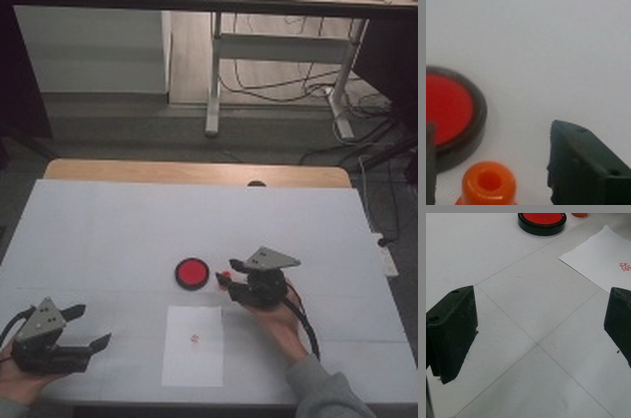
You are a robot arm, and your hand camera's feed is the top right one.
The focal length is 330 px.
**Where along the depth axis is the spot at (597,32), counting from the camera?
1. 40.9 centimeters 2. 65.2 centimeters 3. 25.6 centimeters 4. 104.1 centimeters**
3

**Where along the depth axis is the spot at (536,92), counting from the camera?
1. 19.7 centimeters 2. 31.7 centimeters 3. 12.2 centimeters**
1

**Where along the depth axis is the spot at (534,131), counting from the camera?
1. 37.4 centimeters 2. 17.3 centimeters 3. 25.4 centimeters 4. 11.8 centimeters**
2

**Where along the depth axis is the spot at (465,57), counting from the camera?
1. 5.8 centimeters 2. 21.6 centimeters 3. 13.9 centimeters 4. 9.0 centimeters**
2

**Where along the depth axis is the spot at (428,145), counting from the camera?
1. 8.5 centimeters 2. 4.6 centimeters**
1

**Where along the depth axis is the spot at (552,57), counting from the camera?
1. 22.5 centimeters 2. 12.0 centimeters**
1

